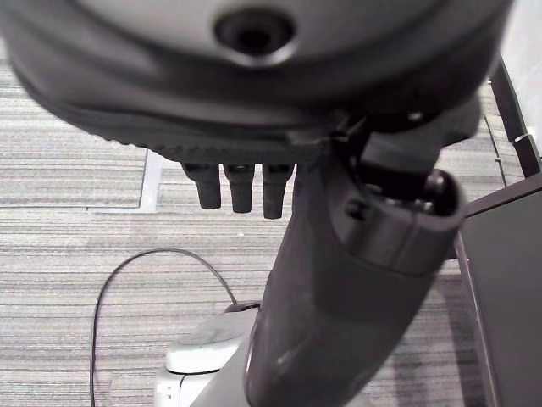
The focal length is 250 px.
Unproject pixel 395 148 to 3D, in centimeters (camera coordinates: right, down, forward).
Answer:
(3.3, -1.7, 6.9)

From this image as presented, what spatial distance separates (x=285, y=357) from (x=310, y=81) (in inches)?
4.07

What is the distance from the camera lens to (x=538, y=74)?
708 mm

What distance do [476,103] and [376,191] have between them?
0.036m

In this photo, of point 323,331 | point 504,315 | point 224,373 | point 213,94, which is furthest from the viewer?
point 504,315

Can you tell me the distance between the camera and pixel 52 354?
521 millimetres

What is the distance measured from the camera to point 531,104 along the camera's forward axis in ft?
2.400

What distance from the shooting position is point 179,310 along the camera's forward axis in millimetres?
566

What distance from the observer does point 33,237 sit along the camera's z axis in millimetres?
569

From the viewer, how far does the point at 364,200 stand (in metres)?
0.064

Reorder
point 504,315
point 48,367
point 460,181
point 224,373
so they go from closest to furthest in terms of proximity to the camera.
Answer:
point 224,373, point 504,315, point 48,367, point 460,181

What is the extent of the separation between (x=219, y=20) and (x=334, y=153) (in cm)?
3.9

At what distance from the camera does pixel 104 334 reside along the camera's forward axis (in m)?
0.539

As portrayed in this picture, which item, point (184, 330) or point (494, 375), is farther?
point (184, 330)

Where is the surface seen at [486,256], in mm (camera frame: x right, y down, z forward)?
(268, 55, 319)

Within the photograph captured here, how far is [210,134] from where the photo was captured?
0.196 feet

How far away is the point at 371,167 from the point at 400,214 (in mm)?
15

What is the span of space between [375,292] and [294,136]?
0.175 ft

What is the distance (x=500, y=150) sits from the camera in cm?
77.6

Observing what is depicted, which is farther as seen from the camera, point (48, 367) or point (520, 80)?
point (520, 80)

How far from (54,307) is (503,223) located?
797mm

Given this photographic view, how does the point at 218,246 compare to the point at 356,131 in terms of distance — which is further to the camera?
the point at 218,246

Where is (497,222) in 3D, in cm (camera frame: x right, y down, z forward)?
(27.0, 1.1, 30.4)
